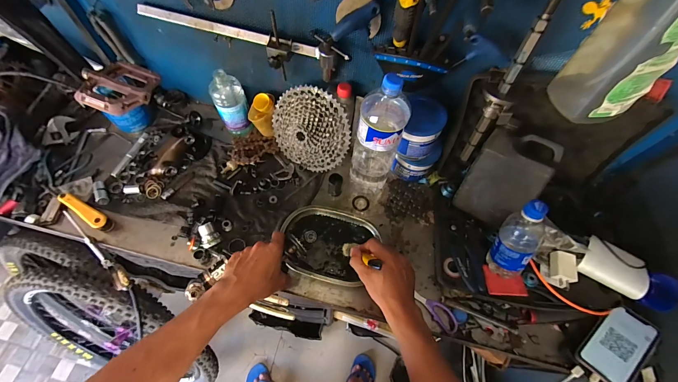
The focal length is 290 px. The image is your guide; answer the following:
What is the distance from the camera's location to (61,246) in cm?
82.5

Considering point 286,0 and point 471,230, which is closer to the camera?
point 286,0

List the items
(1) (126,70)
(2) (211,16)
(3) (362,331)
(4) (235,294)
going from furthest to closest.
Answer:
(3) (362,331)
(2) (211,16)
(1) (126,70)
(4) (235,294)

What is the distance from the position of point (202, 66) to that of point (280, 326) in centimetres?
94.2

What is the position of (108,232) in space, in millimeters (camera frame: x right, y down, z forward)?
(-497, 89, 631)

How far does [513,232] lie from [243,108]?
0.633 meters

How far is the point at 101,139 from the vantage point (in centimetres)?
75.6

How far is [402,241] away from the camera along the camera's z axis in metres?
0.651

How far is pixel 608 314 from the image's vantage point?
556 mm

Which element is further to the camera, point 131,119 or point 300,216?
point 131,119

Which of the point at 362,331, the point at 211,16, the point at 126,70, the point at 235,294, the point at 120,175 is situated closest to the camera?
the point at 235,294

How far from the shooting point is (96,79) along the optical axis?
472mm

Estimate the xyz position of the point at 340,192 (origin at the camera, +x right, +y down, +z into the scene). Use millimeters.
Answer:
(4, 3, 701)

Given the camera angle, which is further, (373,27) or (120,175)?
(120,175)

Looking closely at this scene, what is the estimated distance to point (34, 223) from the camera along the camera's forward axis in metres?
0.620

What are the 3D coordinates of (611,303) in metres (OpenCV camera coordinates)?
(0.518, 0.213, 0.556)

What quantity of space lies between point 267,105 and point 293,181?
0.625 feet

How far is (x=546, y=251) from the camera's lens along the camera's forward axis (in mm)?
589

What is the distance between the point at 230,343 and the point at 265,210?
902mm

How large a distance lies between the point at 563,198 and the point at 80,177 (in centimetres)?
110.8

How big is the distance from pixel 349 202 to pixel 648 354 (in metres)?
0.626

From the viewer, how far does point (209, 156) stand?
732 mm

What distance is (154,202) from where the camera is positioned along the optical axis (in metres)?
0.665
